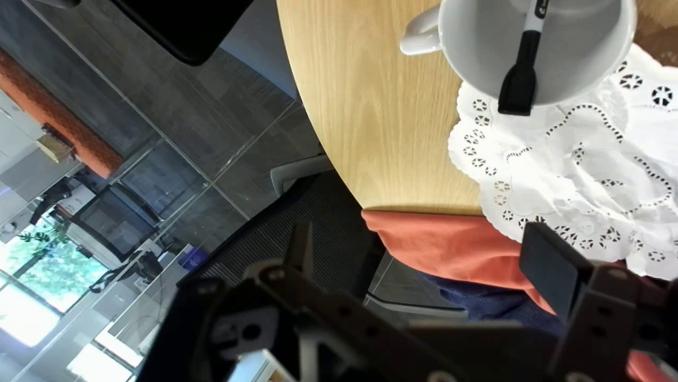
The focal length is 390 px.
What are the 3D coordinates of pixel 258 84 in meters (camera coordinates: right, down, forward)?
(-0.384, -0.494, 1.795)

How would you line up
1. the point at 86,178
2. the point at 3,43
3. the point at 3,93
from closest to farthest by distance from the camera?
the point at 3,93
the point at 3,43
the point at 86,178

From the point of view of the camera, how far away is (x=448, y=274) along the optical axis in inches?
21.50

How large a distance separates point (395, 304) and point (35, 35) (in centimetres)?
302.7

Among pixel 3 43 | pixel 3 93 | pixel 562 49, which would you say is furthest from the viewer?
pixel 3 43

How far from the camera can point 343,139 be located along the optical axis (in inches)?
19.82

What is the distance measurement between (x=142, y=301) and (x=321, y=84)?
5084 millimetres

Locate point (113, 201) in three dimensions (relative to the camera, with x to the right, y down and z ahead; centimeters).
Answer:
(-163.7, 7.0, 278.5)

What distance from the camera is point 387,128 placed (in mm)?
442

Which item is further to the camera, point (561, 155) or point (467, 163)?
point (467, 163)

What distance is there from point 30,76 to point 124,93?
1.765ft

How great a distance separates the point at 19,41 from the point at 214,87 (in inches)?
77.41

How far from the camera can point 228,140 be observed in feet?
7.70

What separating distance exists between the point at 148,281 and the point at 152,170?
1908 millimetres

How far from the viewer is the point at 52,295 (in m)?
4.56

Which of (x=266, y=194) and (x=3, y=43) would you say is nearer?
(x=266, y=194)

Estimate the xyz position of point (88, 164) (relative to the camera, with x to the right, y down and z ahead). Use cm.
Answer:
(-167.0, -18.1, 256.7)

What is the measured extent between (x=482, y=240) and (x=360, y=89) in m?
0.23

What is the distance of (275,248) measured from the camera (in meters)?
0.97

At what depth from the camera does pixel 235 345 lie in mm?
113

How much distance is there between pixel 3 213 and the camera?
11.369ft

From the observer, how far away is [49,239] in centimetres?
462.3

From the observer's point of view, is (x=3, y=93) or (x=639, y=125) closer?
(x=639, y=125)
